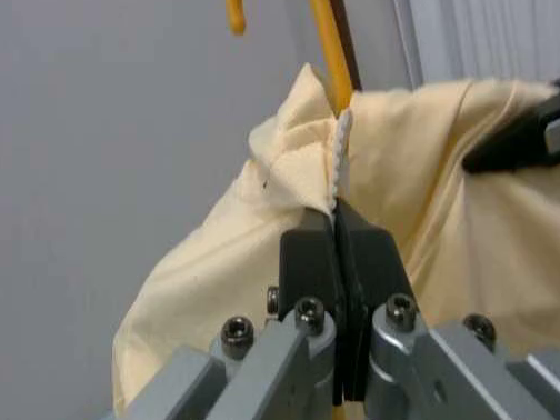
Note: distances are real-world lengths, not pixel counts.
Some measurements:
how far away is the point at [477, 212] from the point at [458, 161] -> roughly 21 millimetres
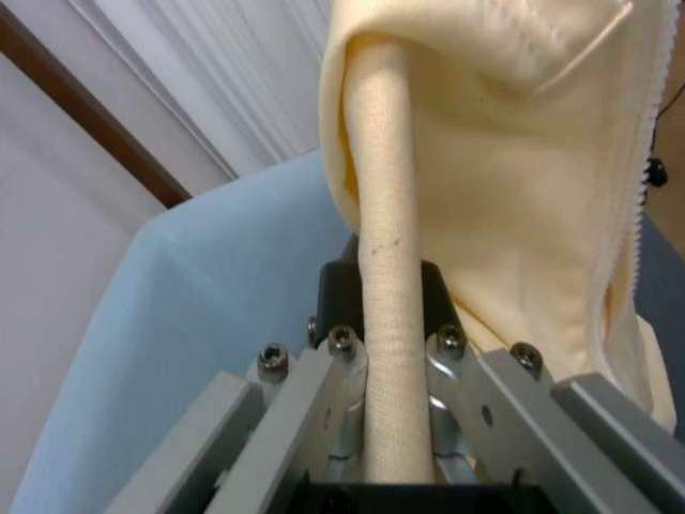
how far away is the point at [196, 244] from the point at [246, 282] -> roughly 107 millimetres
